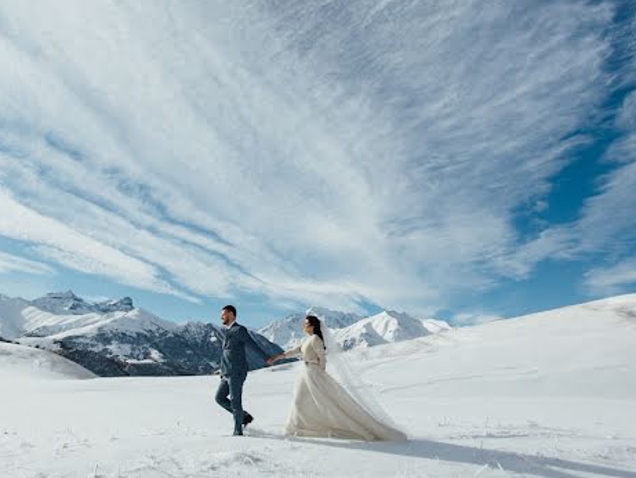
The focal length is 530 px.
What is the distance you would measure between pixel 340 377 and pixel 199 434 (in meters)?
3.33

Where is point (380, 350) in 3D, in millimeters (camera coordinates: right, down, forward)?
(4352, 8126, 40662)

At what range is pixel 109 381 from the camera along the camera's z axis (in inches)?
1131

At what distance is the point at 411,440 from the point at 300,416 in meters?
2.54

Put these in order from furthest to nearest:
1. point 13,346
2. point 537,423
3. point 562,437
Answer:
point 13,346 > point 537,423 > point 562,437

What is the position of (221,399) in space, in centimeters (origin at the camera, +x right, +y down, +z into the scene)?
(-225, 360, 1216)

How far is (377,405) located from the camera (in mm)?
12443

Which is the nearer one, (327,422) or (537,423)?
(327,422)

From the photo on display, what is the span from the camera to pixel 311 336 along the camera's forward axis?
12.0 m

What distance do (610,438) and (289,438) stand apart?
7951mm

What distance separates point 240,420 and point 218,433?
2.95 ft

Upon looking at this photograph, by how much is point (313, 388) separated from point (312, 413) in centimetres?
52

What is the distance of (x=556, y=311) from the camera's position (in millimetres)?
45868

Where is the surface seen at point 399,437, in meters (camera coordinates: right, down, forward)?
(1.63, 4.11, 11.70)

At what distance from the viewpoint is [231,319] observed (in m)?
12.3

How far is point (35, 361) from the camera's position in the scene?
174 ft

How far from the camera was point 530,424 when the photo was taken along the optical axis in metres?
15.6

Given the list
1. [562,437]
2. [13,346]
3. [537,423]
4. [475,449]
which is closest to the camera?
[475,449]

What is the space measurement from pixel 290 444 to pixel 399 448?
2136mm

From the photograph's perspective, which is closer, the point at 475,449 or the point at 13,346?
the point at 475,449

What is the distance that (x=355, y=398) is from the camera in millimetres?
11784

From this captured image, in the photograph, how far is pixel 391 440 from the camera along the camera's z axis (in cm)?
1166
